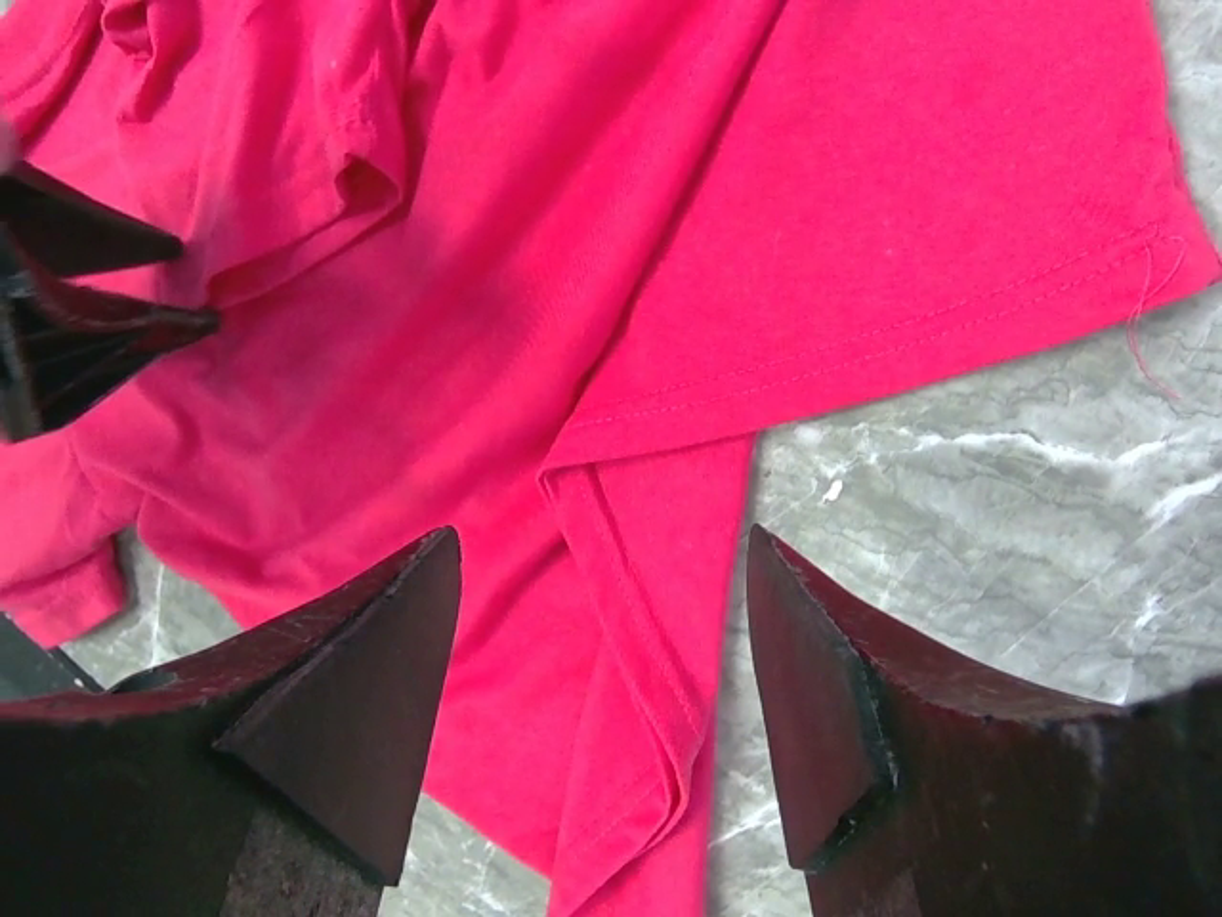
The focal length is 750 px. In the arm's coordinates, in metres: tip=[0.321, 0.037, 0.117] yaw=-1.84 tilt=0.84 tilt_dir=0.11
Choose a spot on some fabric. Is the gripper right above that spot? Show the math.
Fabric: pixel (524, 253)
Spot straight below the gripper: (729, 480)
Offset right in the image: about -0.071 m
Offset up in the image: about 0.075 m
Image right, in the arm's axes = (cos(yaw), sin(yaw)) = (cos(-1.84), sin(-1.84)) = (-0.266, -0.964)
Image up, in the arm's axes = (-sin(yaw), cos(yaw)) = (0.964, -0.266)
Move = offset right * image right + offset up * image up = -0.071 * (-0.266, -0.964) + 0.075 * (0.964, -0.266) = (0.091, 0.048) m
Goal = tip + move = (0.321, 0.037) + (0.091, 0.048) = (0.412, 0.085) m
Distance to move = sqrt(0.091^2 + 0.048^2) = 0.103 m
Lined up (within 0.02 m)? 0.103 >= 0.02, so no
